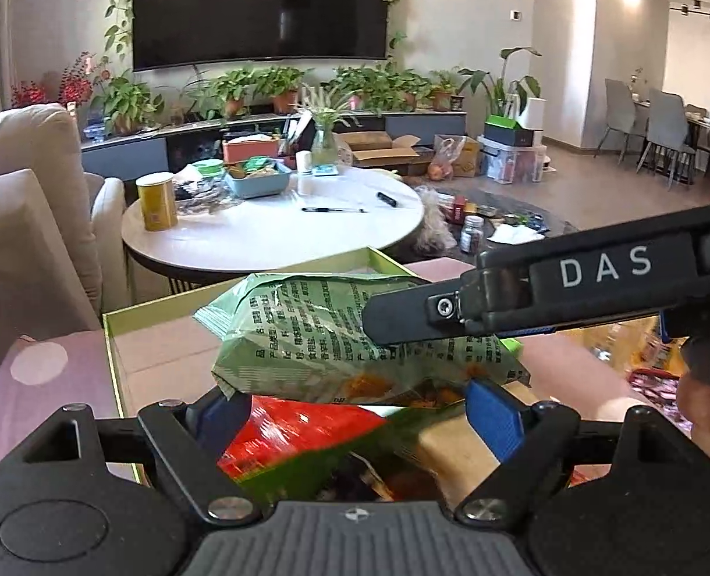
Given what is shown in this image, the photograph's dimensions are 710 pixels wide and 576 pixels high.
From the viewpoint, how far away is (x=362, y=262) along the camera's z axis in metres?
0.441

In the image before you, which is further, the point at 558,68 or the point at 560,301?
the point at 558,68

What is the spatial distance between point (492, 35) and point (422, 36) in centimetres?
65.3

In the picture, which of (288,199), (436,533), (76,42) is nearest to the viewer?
(436,533)

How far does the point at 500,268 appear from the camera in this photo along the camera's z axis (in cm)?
9.6

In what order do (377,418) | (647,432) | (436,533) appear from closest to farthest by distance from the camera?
(436,533) → (647,432) → (377,418)

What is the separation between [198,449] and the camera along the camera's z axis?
8.0 centimetres

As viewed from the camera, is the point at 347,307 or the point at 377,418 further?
the point at 377,418

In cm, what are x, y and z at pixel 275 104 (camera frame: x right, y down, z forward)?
(-44.8, -103.1, 228.0)

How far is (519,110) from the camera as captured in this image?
107.62 inches

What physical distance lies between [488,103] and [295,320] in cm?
318.6

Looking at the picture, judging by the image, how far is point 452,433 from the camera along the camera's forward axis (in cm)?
24.3

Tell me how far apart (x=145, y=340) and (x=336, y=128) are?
2.279 meters

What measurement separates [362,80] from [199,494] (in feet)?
8.848

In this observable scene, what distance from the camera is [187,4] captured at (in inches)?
72.82

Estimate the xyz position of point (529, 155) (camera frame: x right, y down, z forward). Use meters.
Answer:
(1.138, -0.863, 2.598)

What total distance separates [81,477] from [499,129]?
285.9 centimetres

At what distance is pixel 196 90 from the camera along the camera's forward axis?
2.131 meters

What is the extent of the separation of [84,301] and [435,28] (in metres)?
2.847

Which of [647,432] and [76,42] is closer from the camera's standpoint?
[647,432]

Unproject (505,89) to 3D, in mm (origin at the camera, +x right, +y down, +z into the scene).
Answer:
(1108, -1461, 2841)

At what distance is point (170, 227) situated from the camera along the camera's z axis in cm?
89.0

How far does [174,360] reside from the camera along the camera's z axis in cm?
35.6
